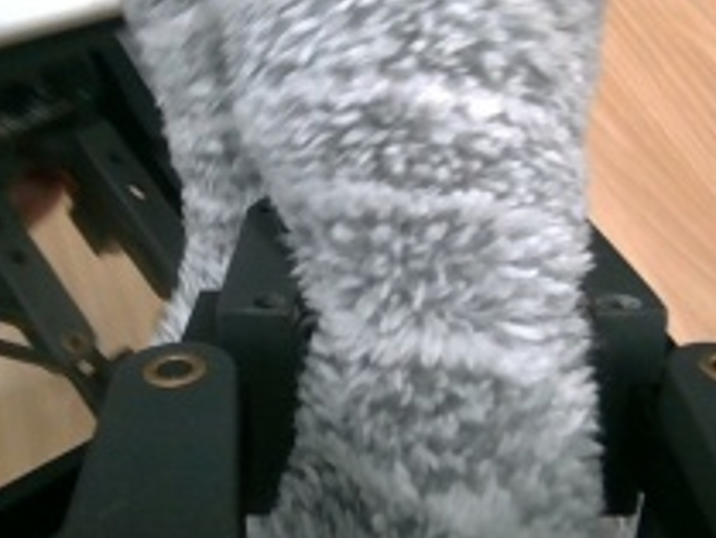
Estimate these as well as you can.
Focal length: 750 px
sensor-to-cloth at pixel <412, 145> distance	2.9 inches
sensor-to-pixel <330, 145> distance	3.0 inches
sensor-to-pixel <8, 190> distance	6.8 inches
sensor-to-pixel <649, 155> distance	17.6 inches
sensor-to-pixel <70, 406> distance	17.0 inches
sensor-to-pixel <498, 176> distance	3.0 inches
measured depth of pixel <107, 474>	2.3 inches
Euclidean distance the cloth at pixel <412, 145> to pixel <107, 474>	1.6 inches
